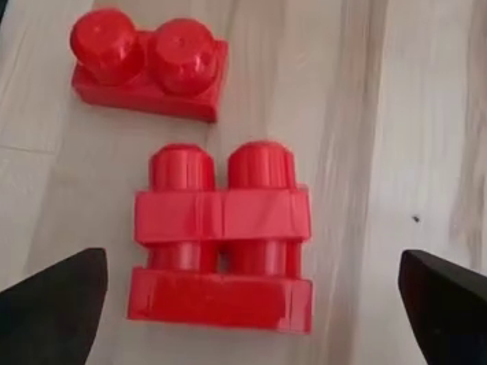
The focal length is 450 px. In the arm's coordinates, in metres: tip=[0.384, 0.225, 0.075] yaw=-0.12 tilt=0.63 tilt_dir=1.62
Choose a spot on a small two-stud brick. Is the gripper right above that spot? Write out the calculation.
Small two-stud brick: pixel (147, 63)
Spot straight below the gripper: (260, 276)
Error right in the image: about -0.043 m
Error up in the image: about 0.083 m
Image right, in the arm's axes = (cos(yaw), sin(yaw)) = (cos(-0.12), sin(-0.12)) = (0.993, -0.120)
Image up, in the arm's axes = (-sin(yaw), cos(yaw)) = (0.120, 0.993)
Move = error right * image right + error up * image up = -0.043 * (0.993, -0.120) + 0.083 * (0.120, 0.993) = (-0.033, 0.088) m
New position = tip + move = (0.384, 0.225) + (-0.033, 0.088) = (0.351, 0.313) m
Distance to move = sqrt((-0.033)^2 + 0.088^2) = 0.094 m
Lined up (within 0.02 m)? 0.094 >= 0.02, so no
